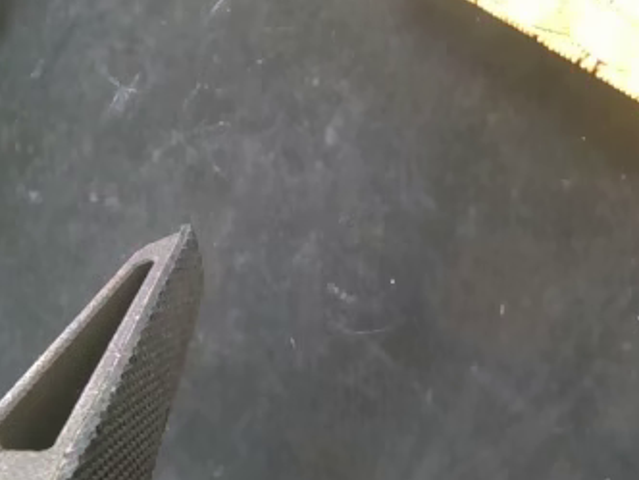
Point (89,66) and point (270,417): which one is nearer to the camera?
point (270,417)
Point (480,220) and point (154,230): which one is nearer to the camera?
point (480,220)
What's the camera depth reading for point (206,355)?
30.8 cm
Distance of point (266,423) from the lens?
29.2 cm
i need the depth for point (303,224)
30.1 cm
Between point (89,66) and point (270,417), how far is it?
21.4 cm
What is the distance between point (154,230) and point (303,224), measured point to point?
8.1 cm
